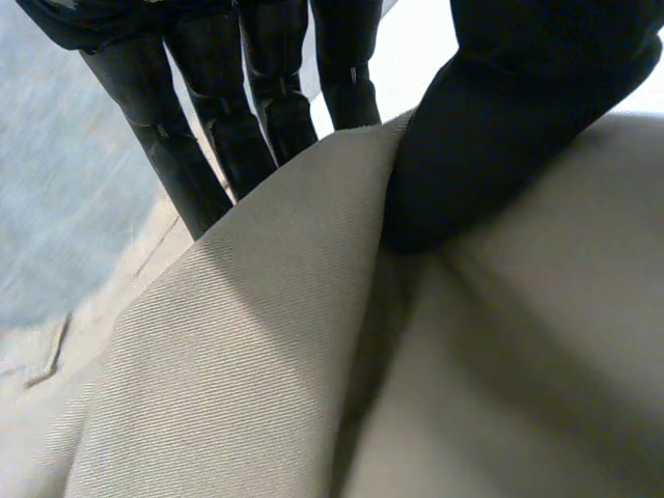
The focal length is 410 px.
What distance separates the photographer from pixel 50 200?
436 millimetres

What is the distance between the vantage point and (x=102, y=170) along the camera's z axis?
45.0 cm

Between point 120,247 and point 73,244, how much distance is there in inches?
1.90

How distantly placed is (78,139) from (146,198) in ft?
0.297

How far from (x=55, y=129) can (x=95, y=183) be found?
6.5 cm

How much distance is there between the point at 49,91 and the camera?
1.360ft

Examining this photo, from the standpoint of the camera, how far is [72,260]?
1.499 ft

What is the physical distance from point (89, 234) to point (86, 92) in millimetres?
153

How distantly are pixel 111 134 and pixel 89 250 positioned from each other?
13.4 cm

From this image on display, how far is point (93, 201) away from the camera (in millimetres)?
453

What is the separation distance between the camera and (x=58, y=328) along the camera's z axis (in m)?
0.468

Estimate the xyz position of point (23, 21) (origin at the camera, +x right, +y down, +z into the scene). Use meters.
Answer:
(-0.301, -0.225, 0.394)

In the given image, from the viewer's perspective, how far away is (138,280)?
49.5cm

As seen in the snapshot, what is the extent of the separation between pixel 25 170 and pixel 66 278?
0.402 ft

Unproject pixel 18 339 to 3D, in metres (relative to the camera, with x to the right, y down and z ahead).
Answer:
(-0.352, 0.098, 0.452)

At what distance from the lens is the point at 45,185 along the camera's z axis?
1.412 ft

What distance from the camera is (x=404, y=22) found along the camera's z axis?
0.452 meters

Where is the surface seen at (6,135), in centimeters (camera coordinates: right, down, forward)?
(-32.9, -11.8, 40.7)
